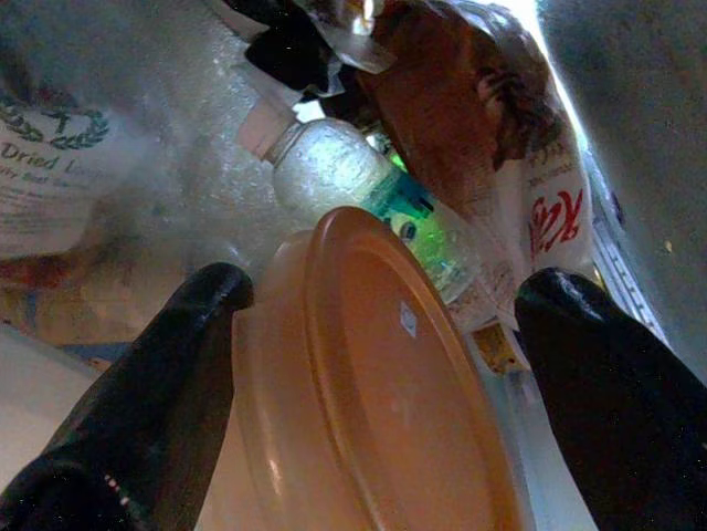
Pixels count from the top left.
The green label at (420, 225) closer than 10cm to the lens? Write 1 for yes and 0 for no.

0

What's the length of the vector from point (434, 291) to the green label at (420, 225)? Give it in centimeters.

4.8

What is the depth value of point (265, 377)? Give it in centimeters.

8.2

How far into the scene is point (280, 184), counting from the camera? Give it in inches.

8.7

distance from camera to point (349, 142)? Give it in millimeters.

220

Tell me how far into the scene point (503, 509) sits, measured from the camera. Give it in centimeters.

16.7

